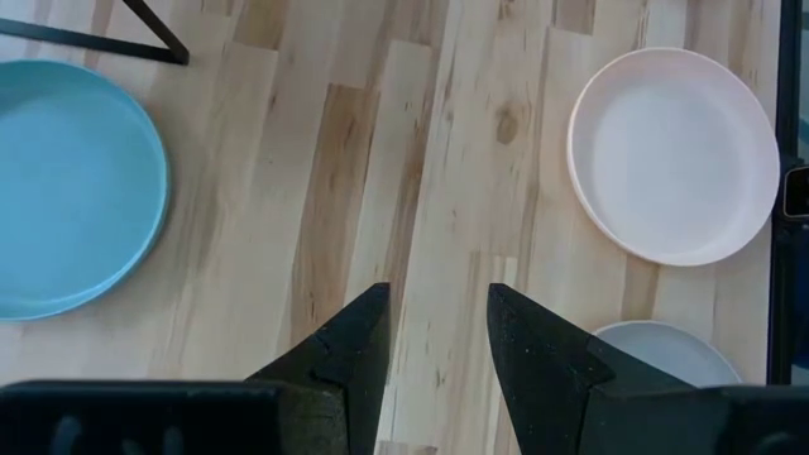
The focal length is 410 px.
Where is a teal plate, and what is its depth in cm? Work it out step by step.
Position in the image: (82, 156)
Opposite edges: (84, 68), (84, 302)
Span in the image = 302 - 68 = 234 px
Physical span ≈ 17.3 cm
Depth = focal length · physical span / span in the image = 410 · 17.3 / 234 = 30.3 cm
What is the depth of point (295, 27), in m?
0.339
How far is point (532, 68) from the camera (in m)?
0.356
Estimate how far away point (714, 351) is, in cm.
33.2
